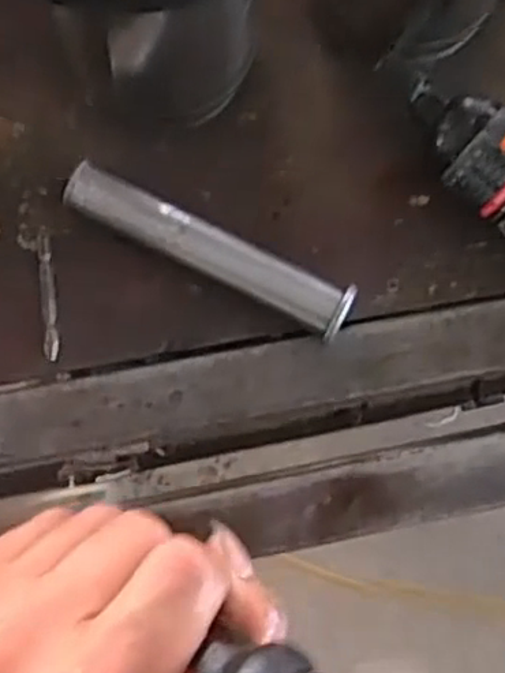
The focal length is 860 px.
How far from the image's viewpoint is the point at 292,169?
1.405 ft

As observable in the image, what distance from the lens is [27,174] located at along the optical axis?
420 millimetres

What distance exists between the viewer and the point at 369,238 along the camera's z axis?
423mm

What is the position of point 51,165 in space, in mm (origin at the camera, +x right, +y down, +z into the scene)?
(-97, -81, 421)

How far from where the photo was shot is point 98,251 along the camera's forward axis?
0.41 m

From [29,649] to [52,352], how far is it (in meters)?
0.22

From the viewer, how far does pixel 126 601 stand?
20.7 cm

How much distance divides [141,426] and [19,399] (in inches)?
2.29

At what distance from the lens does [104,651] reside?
0.651 ft

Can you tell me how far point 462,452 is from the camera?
0.40 metres

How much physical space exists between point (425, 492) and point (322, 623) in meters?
0.88

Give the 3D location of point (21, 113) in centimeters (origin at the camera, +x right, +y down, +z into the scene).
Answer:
(-11.2, -10.6, 42.4)

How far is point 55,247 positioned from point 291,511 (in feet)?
0.55

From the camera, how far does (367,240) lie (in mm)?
423

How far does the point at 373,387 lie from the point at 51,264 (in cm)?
16.4

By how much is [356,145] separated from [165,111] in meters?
0.09

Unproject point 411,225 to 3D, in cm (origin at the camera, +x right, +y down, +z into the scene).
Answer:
(7.7, -5.3, 42.8)

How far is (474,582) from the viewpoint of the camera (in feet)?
3.93
